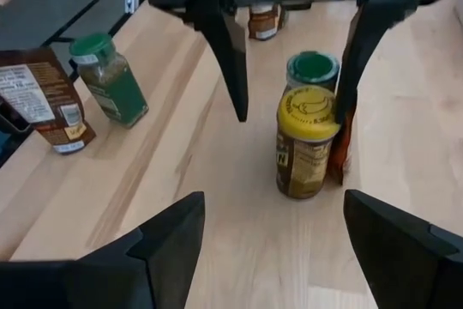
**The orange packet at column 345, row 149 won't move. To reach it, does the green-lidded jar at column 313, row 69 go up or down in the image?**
Down.

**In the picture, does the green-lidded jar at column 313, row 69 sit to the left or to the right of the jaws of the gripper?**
Right.

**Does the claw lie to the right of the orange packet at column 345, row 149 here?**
Nope.

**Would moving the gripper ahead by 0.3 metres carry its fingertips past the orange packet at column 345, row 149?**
Yep.

